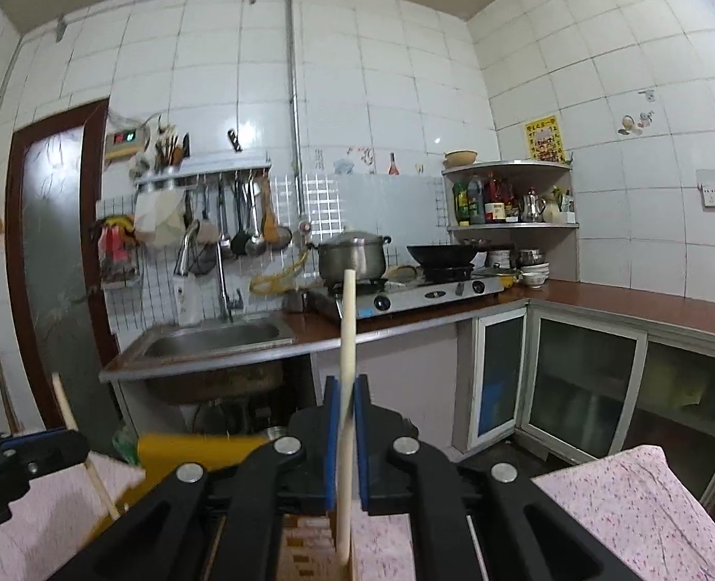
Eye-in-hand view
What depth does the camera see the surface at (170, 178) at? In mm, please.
~1073 millimetres.
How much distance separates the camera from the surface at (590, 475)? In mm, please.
~240 millimetres.
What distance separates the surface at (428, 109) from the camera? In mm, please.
~1613 millimetres.
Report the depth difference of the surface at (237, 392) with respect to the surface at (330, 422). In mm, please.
~771 millimetres.
